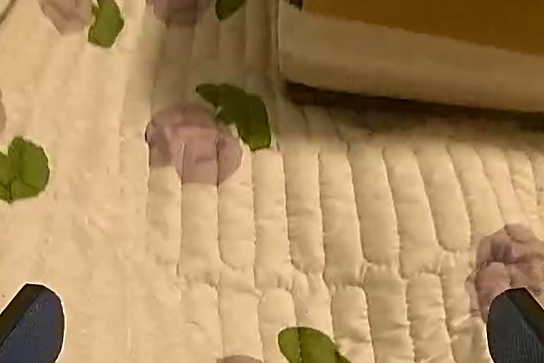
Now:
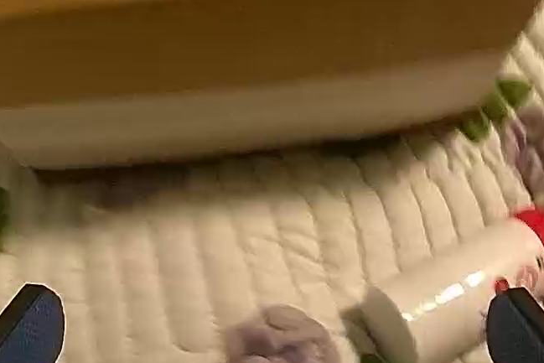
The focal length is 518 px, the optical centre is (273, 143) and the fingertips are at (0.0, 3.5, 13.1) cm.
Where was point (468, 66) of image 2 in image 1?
out of view
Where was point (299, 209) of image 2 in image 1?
[522, 159]
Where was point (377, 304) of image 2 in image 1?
out of view
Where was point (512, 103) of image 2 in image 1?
out of view
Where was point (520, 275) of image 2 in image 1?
out of view
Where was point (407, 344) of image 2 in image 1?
out of view
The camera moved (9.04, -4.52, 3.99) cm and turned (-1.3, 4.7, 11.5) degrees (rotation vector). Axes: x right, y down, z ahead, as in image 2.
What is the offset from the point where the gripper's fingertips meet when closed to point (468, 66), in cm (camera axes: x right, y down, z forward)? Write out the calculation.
Match in image 1: out of view, so can't triangulate
Depth ≈ 19.2 cm
Right of the camera ≈ 7.7 cm
Down from the camera ≈ -3.0 cm
From the fingertips = (right, down, depth) - fingertips = (7.7, -3.0, 19.2) - (0.0, 3.5, 13.1) = (7.7, -6.5, 6.1) cm
Is that point where the fingertips would close? no
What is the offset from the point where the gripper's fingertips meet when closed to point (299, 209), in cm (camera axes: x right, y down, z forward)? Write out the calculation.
Match in image 1: (522, 159)
Lens distortion: too large to triangulate
Depth ≈ 20.3 cm
Right of the camera = (x - centre x) · depth / focal length = (299 - 273) · 20.3 / 518 = 1.0 cm
Down from the camera = (y - centre y) · depth / focal length = (209 - 143) · 20.3 / 518 = 2.6 cm
From the fingertips = (right, down, depth) - fingertips = (1.0, 2.6, 20.3) - (0.0, 3.5, 13.1) = (1.0, -0.9, 7.2) cm
Is that point where the fingertips would close? no
